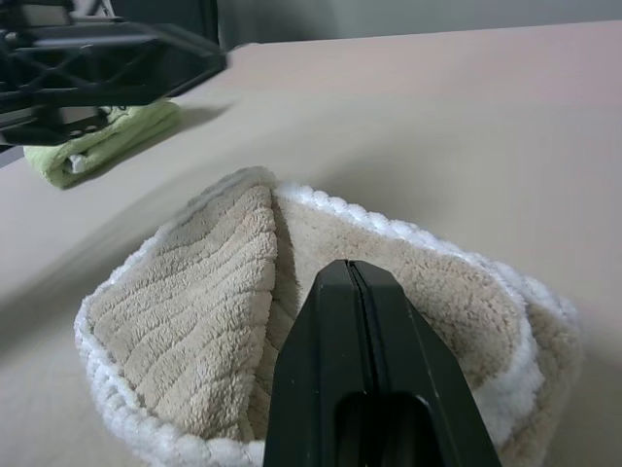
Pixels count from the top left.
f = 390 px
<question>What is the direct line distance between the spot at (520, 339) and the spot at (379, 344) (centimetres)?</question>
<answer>3.6</answer>
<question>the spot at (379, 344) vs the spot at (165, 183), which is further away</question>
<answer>spot at (165, 183)</answer>
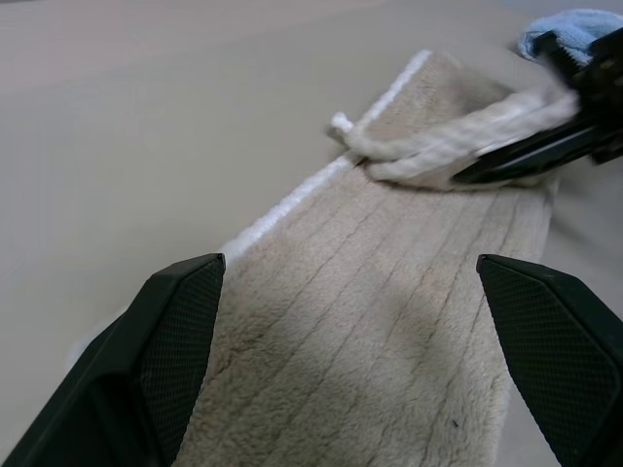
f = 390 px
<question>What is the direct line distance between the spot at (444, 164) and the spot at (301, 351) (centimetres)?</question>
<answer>11.9</answer>
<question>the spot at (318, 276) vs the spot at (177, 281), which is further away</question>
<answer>spot at (318, 276)</answer>
